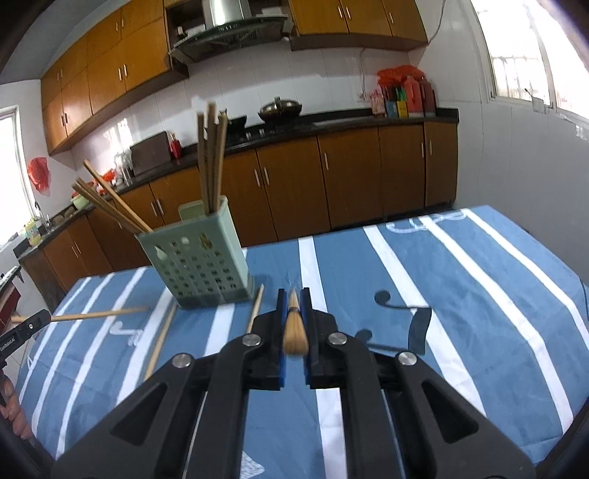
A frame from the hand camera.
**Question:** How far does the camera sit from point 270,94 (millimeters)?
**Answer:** ~1548mm.

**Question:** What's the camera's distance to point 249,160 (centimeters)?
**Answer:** ~128cm.

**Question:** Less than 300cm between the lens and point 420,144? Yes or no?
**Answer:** Yes.

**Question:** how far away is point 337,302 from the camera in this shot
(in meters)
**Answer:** ~0.28m.

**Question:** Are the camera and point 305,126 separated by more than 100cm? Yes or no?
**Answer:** Yes.

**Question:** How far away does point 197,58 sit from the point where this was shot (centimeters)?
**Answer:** ~124cm.

